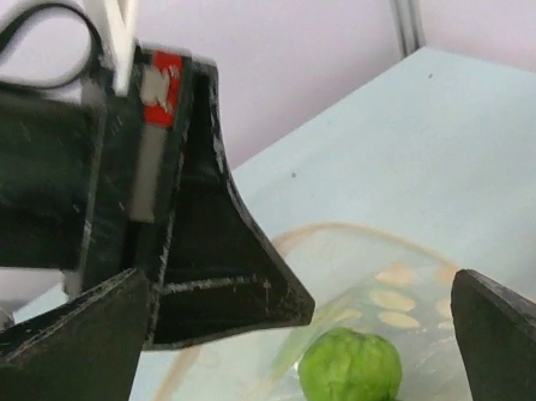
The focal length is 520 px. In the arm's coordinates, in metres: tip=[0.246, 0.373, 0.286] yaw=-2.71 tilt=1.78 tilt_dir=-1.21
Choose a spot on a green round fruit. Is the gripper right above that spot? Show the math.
Green round fruit: pixel (348, 369)
Spot straight below the gripper: below the image
Error right in the image: about -0.029 m
Error up in the image: about 0.108 m
Image right, in the arm's axes = (cos(yaw), sin(yaw)) = (cos(-2.71), sin(-2.71)) = (-0.908, -0.418)
Image up, in the arm's axes = (-sin(yaw), cos(yaw)) = (0.418, -0.908)
Move = error right * image right + error up * image up = -0.029 * (-0.908, -0.418) + 0.108 * (0.418, -0.908) = (0.071, -0.086) m
Goal = tip + move = (0.246, 0.373) + (0.071, -0.086) = (0.317, 0.287) m
Length of the move = sqrt(0.071^2 + (-0.086)^2) = 0.112 m
Lined up (within 0.02 m)? 0.112 >= 0.02, so no
